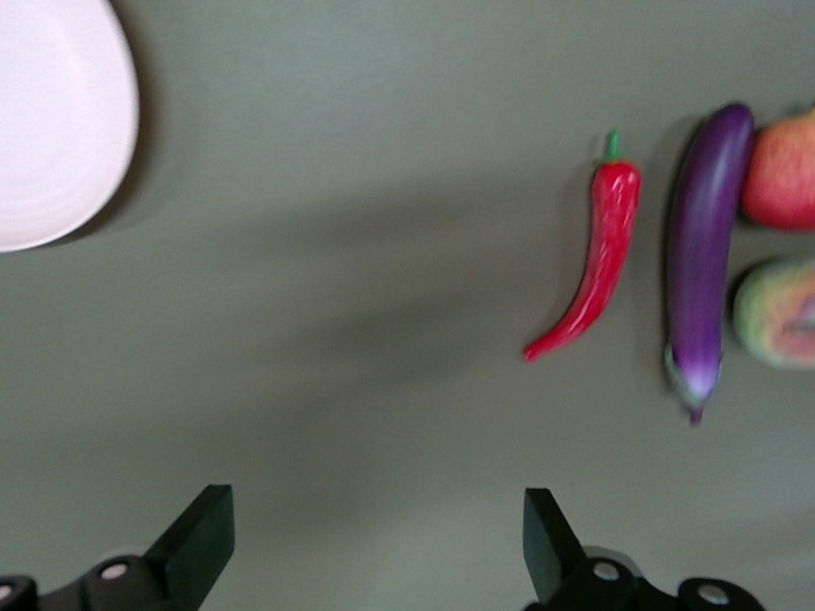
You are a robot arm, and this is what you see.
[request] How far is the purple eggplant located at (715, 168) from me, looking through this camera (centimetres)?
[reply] 31.4 cm.
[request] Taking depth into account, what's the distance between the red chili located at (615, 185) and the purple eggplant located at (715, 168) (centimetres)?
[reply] 6.1 cm.
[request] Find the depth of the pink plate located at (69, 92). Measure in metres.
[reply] 0.287 m.
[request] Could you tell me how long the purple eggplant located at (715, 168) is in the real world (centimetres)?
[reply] 22.0 cm.
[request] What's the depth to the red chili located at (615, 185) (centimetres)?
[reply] 32.7 cm.
